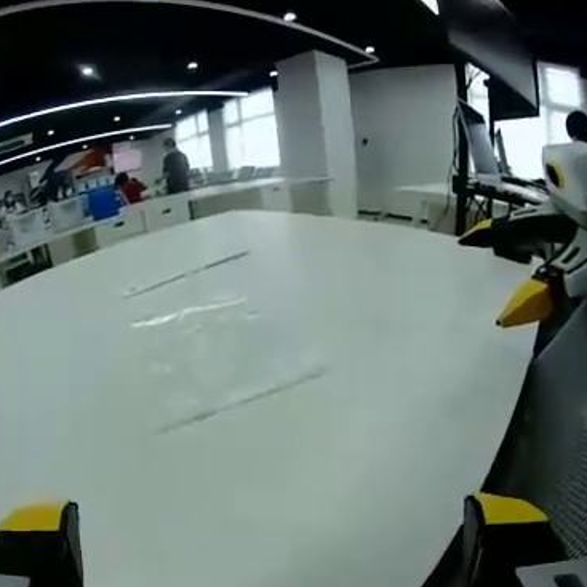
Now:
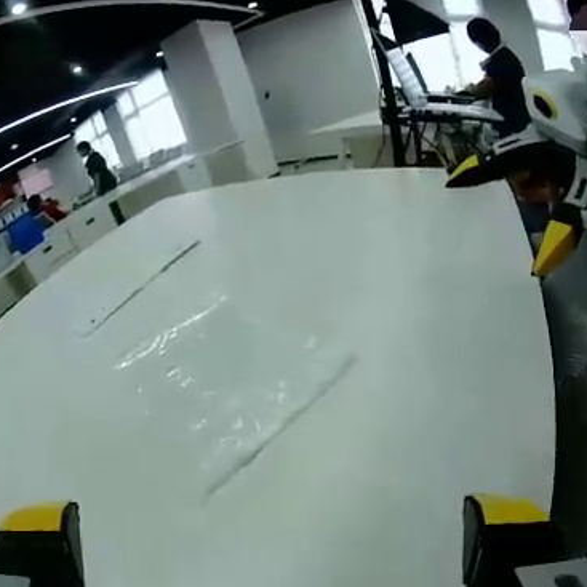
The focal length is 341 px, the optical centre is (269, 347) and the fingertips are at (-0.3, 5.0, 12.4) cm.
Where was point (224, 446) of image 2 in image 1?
[188, 404]
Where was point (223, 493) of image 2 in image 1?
[173, 437]
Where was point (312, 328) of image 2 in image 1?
[303, 341]
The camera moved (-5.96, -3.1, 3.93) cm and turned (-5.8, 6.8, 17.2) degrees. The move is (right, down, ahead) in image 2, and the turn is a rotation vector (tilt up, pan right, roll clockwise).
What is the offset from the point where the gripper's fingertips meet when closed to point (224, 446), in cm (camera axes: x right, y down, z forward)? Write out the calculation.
In image 1: (188, 404)
Lens distortion: small
Corrected for the turn = (188, 404) rotated by (5.8, -6.8, -17.2) degrees = (162, 399)
Disparity in x = 162 - 224 = -62 px
Pixels from centre = 162 - 269 = -107 px
Depth = (focal length * move right - pixels from centre * move ahead) / disparity = (341 * (-5.96) - (-107) * 3.93) / (-62) = (-2032.36 - (-420.51)) / (-62) = -1611.85 / (-62) = 26.0 cm
Right of the camera ≈ -3.6 cm
Down from the camera ≈ 7.8 cm
From the fingertips = (right, down, depth) - fingertips = (-3.6, 7.8, 26.0) - (-0.3, 5.0, 12.4) = (-3.3, 2.8, 13.6) cm
Would closing now pinch that exact spot? no
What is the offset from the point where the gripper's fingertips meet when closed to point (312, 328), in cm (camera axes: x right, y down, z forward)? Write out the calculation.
In image 1: (303, 341)
Lens distortion: small
Corrected for the turn = (303, 341) rotated by (5.8, -6.8, -17.2) degrees = (255, 303)
Disparity in x = 255 - 312 = -57 px
Pixels from centre = 255 - 269 = -14 px
Depth = (focal length * move right - pixels from centre * move ahead) / disparity = (341 * (-5.96) - (-14) * 3.93) / (-57) = (-2032.36 - (-55.02)) / (-57) = -1977.34 / (-57) = 34.7 cm
Right of the camera = (x - centre x) * depth / focal length = (312 - 269) * 34.7 / 341 = 4.4 cm
Down from the camera = (y - centre y) * depth / focal length = (328 - 347) * 34.7 / 341 = -1.9 cm
From the fingertips = (right, down, depth) - fingertips = (4.4, -1.9, 34.7) - (-0.3, 5.0, 12.4) = (4.7, -6.9, 22.3) cm
Would closing now pinch that exact spot? no
